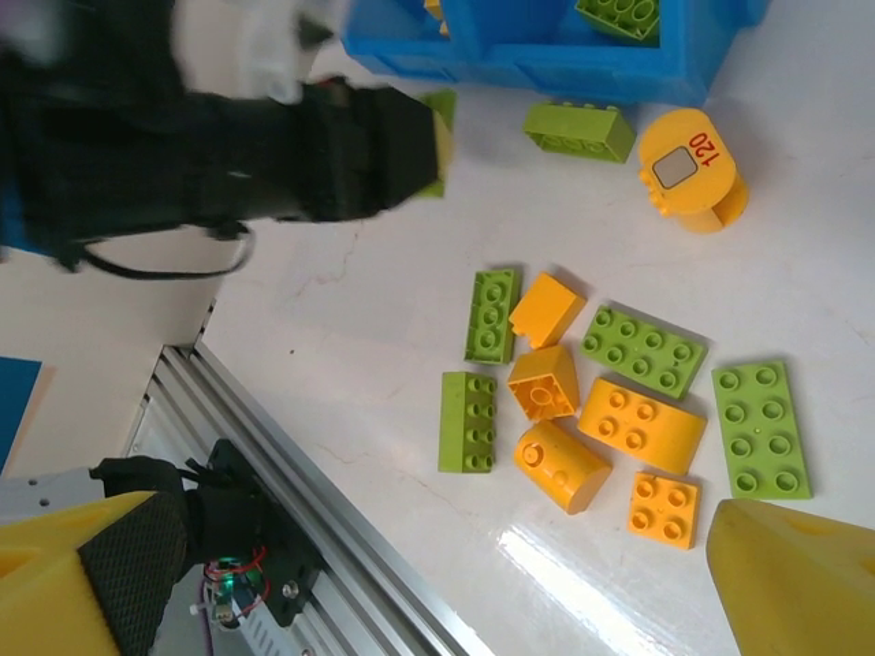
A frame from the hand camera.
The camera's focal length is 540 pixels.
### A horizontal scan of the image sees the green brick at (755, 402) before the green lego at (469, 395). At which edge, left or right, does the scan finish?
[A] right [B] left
B

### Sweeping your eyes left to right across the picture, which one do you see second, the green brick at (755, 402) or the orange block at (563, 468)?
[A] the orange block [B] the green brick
B

